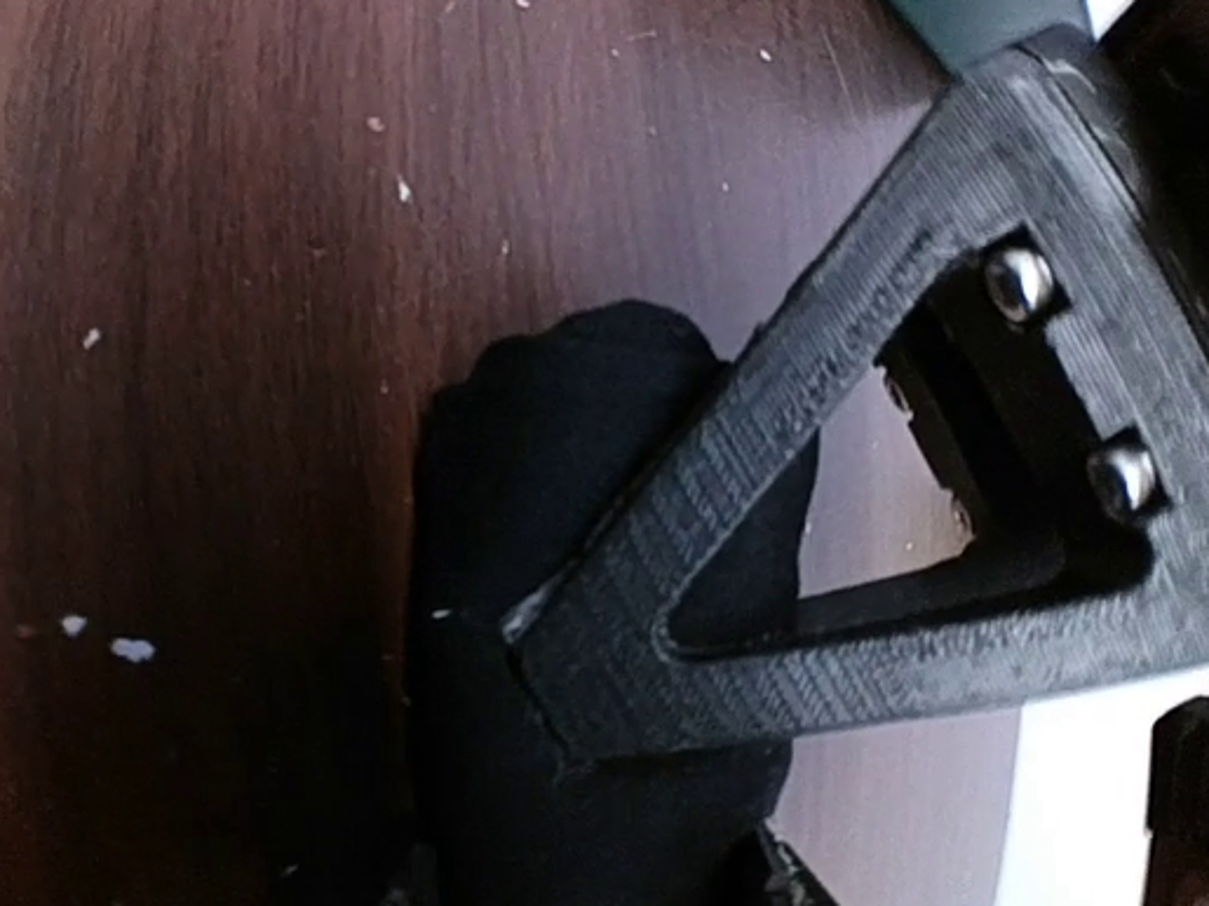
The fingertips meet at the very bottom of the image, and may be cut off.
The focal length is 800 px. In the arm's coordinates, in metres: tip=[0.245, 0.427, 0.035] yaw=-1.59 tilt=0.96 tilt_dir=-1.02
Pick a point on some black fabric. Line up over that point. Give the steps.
Black fabric: pixel (585, 883)
Spot straight below the gripper: (592, 883)
Gap right in the picture ~ -0.012 m
Gap up in the picture ~ 0.008 m
Picture right, in the arm's axes = (cos(yaw), sin(yaw)) = (cos(-1.59), sin(-1.59)) = (-0.019, -1.000)
Picture up, in the arm's axes = (-sin(yaw), cos(yaw)) = (1.000, -0.019)
Move = gap right * picture right + gap up * picture up = -0.012 * (-0.019, -1.000) + 0.008 * (1.000, -0.019) = (0.008, 0.012) m
New position = tip + move = (0.245, 0.427) + (0.008, 0.012) = (0.253, 0.439) m
Distance to move = sqrt(0.008**2 + 0.012**2) = 0.014 m
Lined up before the move (within 0.02 m)? 0.014 < 0.02, so yes
